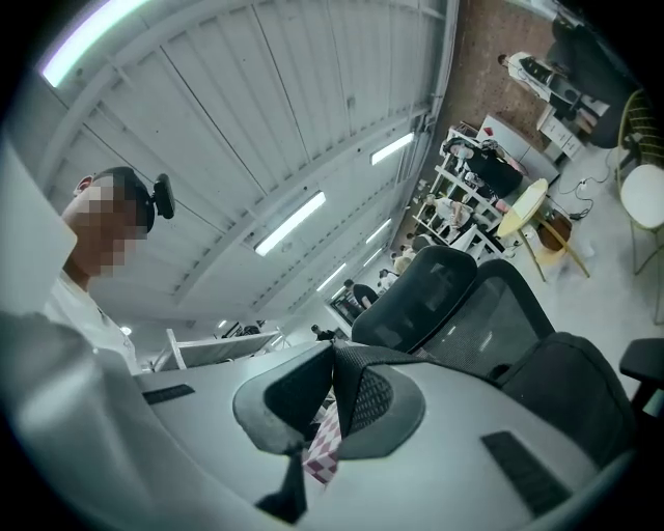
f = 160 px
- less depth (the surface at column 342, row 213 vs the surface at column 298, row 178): surface at column 298, row 178
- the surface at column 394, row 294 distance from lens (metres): 0.4
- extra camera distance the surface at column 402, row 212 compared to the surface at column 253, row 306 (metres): 0.9
